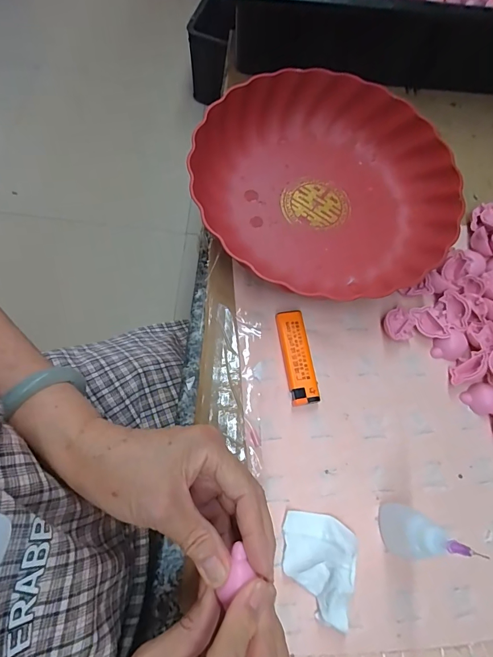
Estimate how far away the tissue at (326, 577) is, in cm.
27.3
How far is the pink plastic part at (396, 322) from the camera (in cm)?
34.8
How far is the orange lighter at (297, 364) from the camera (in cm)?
32.9
